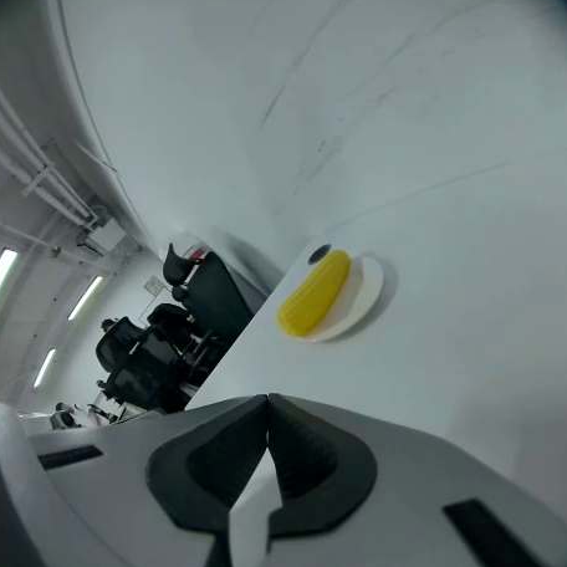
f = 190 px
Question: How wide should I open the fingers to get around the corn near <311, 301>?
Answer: In reality, the corn near <311, 301> is 5.1cm wide.

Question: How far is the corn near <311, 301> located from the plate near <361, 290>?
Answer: Taking depth into account, the corn near <311, 301> and the plate near <361, 290> are 6.8cm apart.

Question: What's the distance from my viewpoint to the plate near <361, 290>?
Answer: In camera coordinates, the plate near <361, 290> has a depth of 23.4cm.

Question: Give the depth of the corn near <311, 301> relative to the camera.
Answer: Along the camera's viewing axis, the corn near <311, 301> is 25.2cm out.

